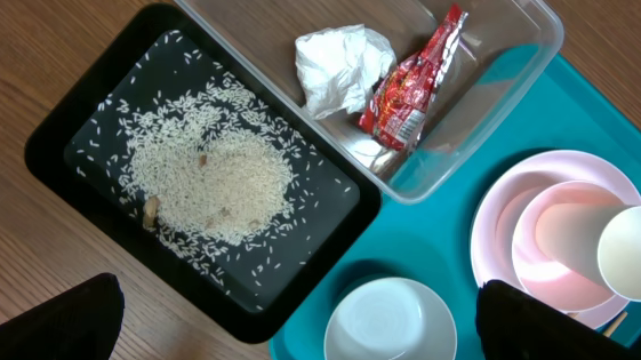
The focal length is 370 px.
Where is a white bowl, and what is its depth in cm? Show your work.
Position in the image: (390, 329)
Endpoints: (329, 322), (454, 322)
Size in the image = 454 − 329 = 125 px
Actual size ≈ 11.7 cm
Depth = focal length × actual size ÷ size in the image = 370 × 11.7 ÷ 125 = 34.6 cm
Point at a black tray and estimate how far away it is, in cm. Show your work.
Position in the image: (250, 321)
Endpoints: (85, 74), (320, 277)
Size in the image = √((320 − 85)² + (277 − 74)²) = 311 px
Actual size ≈ 27.6 cm
Depth = focal length × actual size ÷ size in the image = 370 × 27.6 ÷ 311 = 32.8 cm
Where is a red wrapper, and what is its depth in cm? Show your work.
Position in the image: (393, 118)
Endpoints: (382, 143), (456, 6)
Size in the image = √((456 − 382)² + (143 − 6)²) = 156 px
Actual size ≈ 13.5 cm
Depth = focal length × actual size ÷ size in the image = 370 × 13.5 ÷ 156 = 32.0 cm
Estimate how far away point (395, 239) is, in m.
0.373
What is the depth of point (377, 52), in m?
0.320
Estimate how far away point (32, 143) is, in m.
0.312
